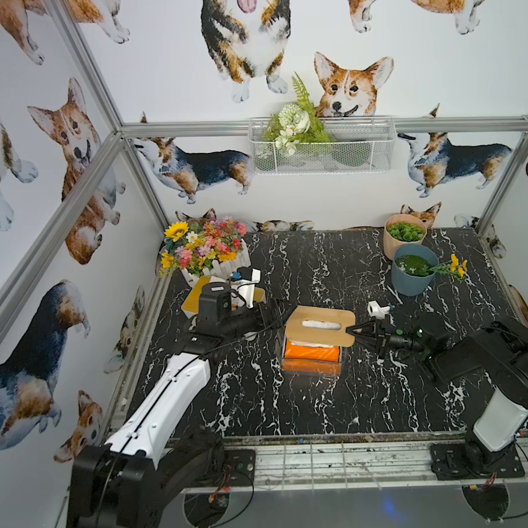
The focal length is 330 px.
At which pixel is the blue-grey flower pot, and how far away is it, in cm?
(411, 272), 103.1 cm
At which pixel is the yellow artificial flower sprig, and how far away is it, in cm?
(452, 267), 93.3 cm
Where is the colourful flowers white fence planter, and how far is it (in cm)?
(207, 245), 96.3 cm
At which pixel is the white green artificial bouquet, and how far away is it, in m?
(294, 123), 0.801 m
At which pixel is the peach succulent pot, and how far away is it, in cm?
(398, 229), 106.9 cm
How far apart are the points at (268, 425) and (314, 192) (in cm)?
73.4
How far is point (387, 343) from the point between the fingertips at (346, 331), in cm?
10.3
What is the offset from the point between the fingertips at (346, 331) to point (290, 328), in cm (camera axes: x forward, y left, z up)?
0.0, 14.0, 0.5
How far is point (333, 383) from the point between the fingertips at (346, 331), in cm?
17.2
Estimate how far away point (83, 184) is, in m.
0.773
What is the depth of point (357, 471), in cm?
75.0
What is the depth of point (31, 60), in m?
0.664
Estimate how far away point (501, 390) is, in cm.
52.3
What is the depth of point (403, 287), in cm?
100.9
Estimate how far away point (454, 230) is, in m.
1.257
